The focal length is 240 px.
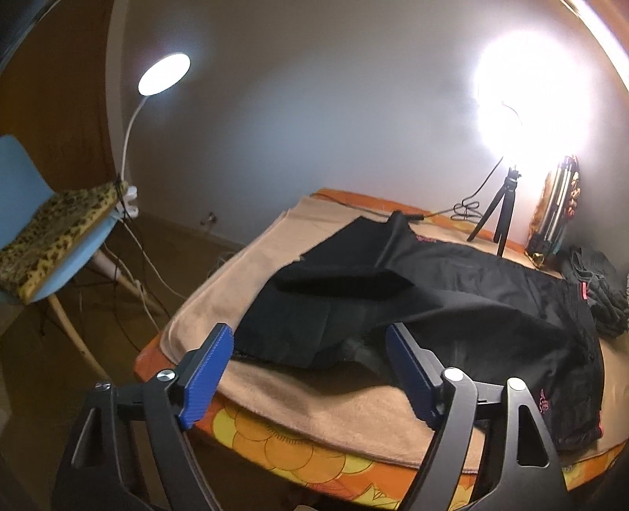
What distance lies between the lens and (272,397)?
0.202 meters

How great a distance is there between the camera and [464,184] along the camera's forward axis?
0.486 meters

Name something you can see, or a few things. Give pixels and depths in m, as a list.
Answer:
- bed [346, 405]: 0.197 m
- black pants [453, 299]: 0.253 m

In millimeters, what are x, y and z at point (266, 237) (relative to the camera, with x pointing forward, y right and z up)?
(425, -79, 43)

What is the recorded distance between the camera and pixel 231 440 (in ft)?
0.547

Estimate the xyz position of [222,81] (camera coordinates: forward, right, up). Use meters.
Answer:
(0.578, -0.281, 0.576)

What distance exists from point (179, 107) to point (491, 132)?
101.6 cm

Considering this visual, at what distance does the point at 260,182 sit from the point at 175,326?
594 mm

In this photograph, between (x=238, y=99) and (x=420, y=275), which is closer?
(x=420, y=275)

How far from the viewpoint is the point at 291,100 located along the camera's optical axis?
0.551 meters

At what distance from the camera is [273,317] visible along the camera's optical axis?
0.279m

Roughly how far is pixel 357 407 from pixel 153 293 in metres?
0.852

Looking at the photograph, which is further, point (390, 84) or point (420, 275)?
point (390, 84)

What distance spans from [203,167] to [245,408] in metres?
0.857

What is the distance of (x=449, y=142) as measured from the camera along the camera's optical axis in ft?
1.475

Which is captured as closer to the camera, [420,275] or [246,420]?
[246,420]

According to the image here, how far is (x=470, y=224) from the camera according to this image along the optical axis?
1.691 ft

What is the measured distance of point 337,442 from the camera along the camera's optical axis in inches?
6.53
